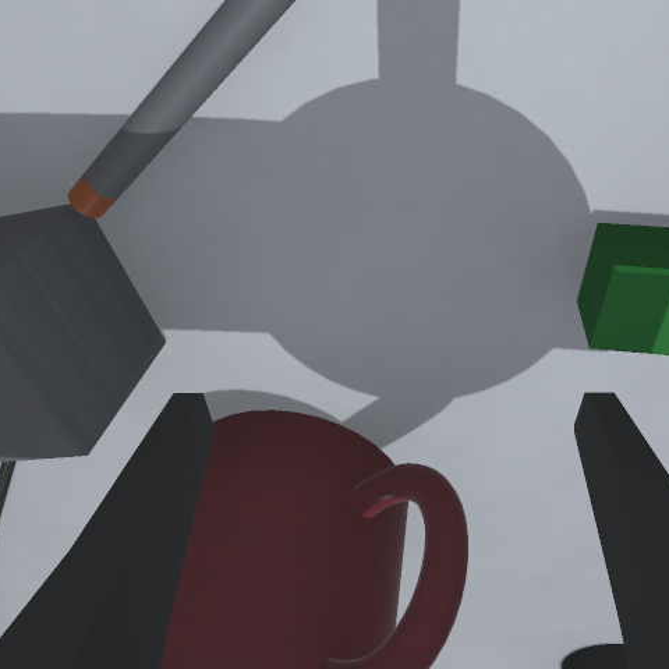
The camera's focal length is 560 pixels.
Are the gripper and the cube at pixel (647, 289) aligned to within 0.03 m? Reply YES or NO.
NO
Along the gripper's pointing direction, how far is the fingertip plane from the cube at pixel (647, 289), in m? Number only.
0.014
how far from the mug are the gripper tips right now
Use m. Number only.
0.053
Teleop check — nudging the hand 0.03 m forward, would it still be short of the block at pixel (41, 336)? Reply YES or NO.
NO
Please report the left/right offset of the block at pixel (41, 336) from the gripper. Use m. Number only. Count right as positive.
-0.074
